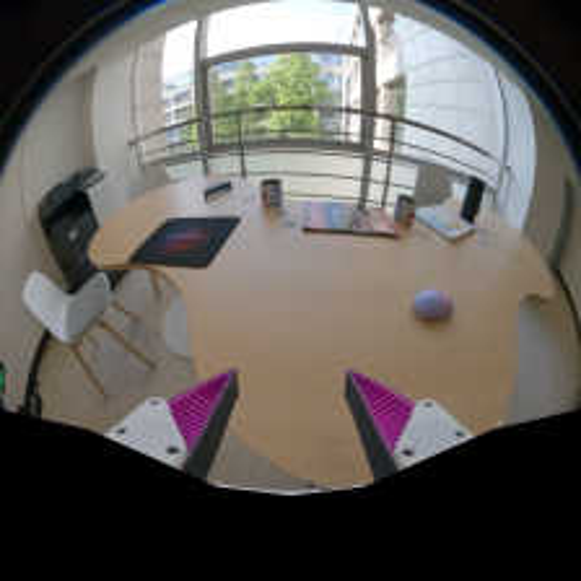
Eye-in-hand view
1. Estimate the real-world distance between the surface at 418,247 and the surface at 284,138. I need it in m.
1.657 m
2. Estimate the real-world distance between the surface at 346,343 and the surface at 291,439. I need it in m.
0.176 m
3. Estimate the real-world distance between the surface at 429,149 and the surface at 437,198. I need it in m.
0.551 m
